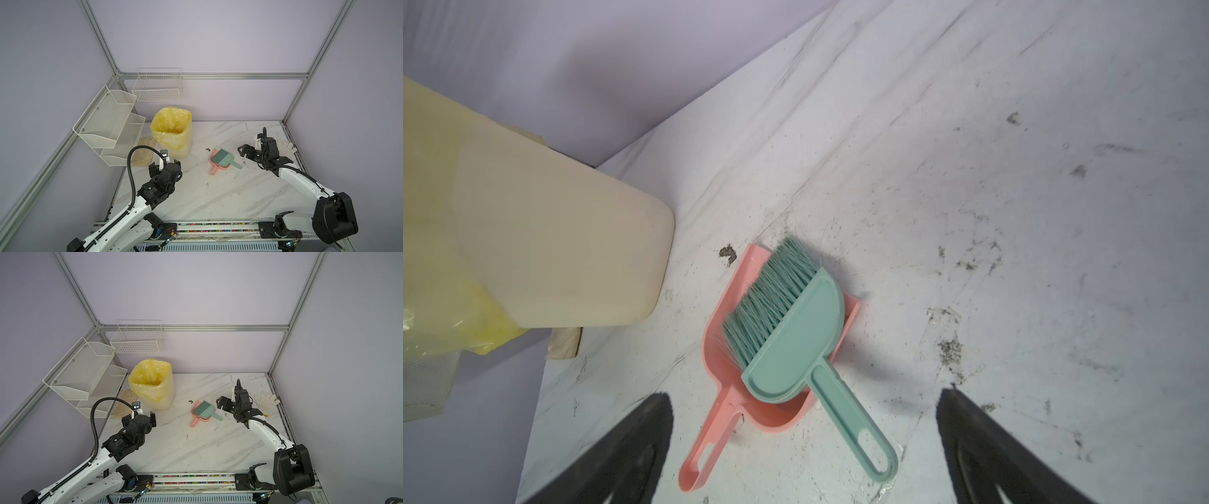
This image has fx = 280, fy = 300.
<question>How far is the pink plastic dustpan at [717, 331] displaced sideways from the gripper fingers in centimeters? Round it.</question>
<answer>Left 9 cm</answer>
<question>Robot, is the teal bristle brush at [795, 331] under 20 cm from your finger tips? Return a boolean.</question>
<answer>True</answer>
<question>Depth estimate for the pink plastic dustpan at [717, 331], please. (Unit: centimeters) Round it.</question>
<answer>30 cm</answer>
